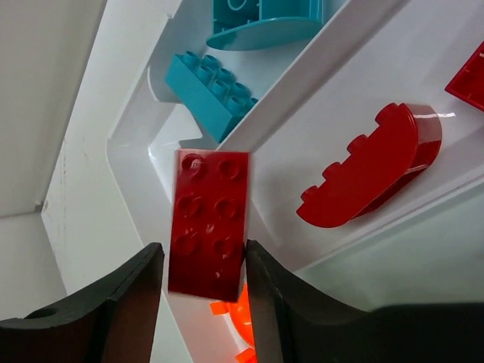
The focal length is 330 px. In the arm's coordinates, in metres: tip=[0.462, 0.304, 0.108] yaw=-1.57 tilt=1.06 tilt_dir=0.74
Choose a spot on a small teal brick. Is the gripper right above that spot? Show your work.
Small teal brick: at (218, 100)
Spot straight below the gripper: (300, 224)
Error right in the picture ≈ -0.030 m
Error up in the picture ≈ 0.069 m
Picture right, in the arm's axes = (cos(yaw), sin(yaw)) = (cos(-1.57), sin(-1.57)) = (0.001, -1.000)
Picture up, in the arm's axes = (-sin(yaw), cos(yaw)) = (1.000, 0.001)
Move = error right × picture right + error up × picture up = -0.030 × (0.001, -1.000) + 0.069 × (1.000, 0.001) = (0.069, 0.030) m
Goal = tip + move = (0.462, 0.304) + (0.069, 0.030) = (0.531, 0.334) m
Distance to move = √(0.069² + 0.030²) = 0.075 m
Lined up (within 0.02 m)? 0.075 ≥ 0.02, so no
